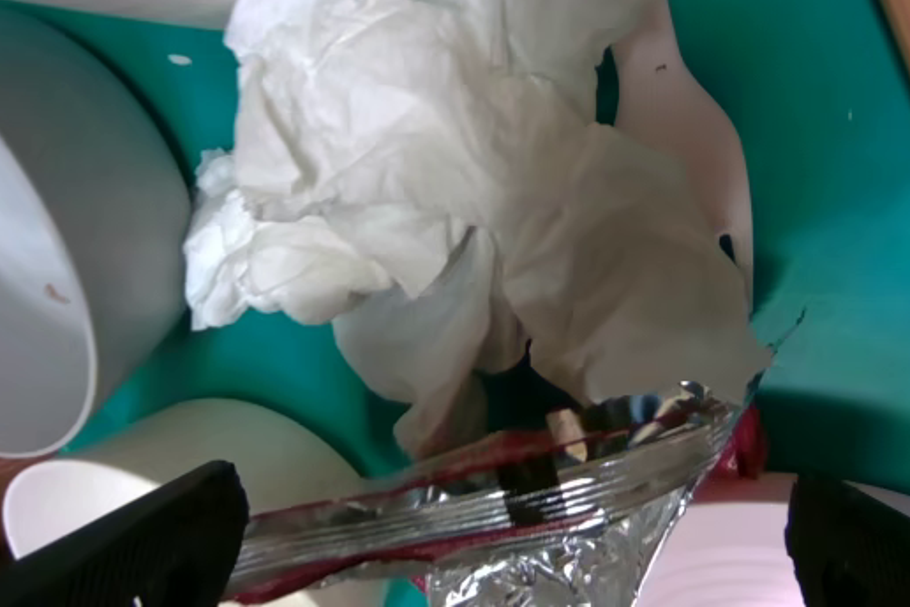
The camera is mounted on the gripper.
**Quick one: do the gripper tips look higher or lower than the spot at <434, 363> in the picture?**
lower

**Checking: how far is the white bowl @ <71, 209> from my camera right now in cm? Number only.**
11.3

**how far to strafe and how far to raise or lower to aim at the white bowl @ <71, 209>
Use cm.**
left 8.8, up 3.7

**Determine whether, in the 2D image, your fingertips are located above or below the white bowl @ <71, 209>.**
below

